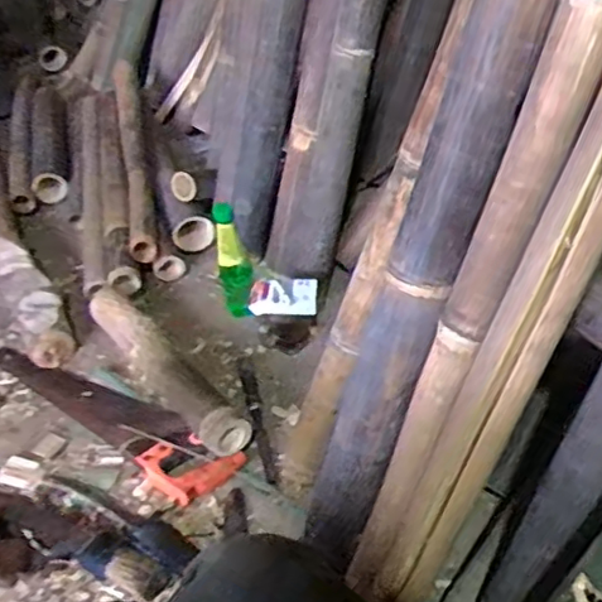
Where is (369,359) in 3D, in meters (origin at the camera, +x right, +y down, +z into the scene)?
(0.067, 0.057, 0.712)

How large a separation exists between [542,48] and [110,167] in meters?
0.99

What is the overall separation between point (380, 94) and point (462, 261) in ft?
2.69

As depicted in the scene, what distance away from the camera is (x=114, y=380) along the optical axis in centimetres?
110.8

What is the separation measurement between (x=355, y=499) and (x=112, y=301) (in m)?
0.59

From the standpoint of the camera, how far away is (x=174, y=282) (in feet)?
4.14

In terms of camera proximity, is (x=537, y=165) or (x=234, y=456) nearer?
(x=537, y=165)

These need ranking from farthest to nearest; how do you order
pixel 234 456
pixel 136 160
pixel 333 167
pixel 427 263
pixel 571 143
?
pixel 136 160, pixel 333 167, pixel 234 456, pixel 427 263, pixel 571 143

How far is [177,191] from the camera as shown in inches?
50.57

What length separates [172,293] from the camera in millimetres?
1258

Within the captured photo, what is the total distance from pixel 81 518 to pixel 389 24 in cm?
99.7

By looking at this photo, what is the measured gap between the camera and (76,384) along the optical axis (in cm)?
110.6

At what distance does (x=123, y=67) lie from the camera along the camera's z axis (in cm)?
168.1

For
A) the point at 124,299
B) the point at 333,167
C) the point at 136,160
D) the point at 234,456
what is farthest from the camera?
the point at 136,160

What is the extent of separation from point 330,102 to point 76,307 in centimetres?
54.3

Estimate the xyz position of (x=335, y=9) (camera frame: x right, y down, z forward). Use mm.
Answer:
(48, -408, 1017)

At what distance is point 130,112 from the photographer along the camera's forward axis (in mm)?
1503

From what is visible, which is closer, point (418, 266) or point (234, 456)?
point (418, 266)

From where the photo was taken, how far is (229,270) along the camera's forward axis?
115.6 centimetres

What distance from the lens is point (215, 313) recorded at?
1219mm

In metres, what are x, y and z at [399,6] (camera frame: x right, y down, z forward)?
(0.181, -0.539, 1.332)

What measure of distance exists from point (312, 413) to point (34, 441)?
405 mm

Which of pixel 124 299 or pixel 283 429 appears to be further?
pixel 124 299
